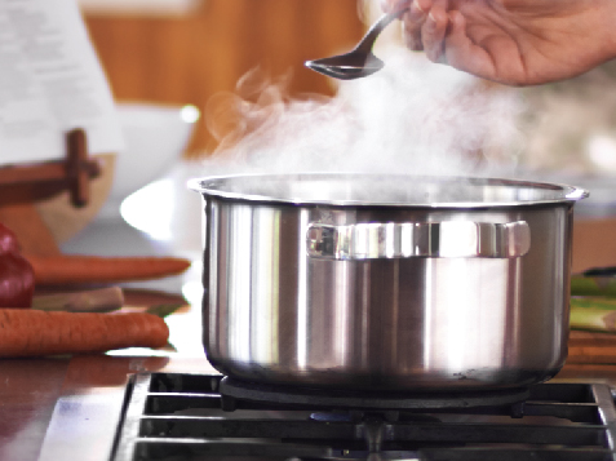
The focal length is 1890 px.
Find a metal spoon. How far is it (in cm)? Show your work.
Position in the image: (360, 52)
Edges: (328, 76), (411, 1)
Span in the image = √((411 - 328)² + (76 - 1)²) = 112 px
True span ≈ 6.6 cm
Depth = focal length × true span / span in the image = 1890 × 6.6 / 112 = 111.4 cm
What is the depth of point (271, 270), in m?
0.936
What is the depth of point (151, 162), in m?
1.663
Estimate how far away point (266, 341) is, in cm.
93.9
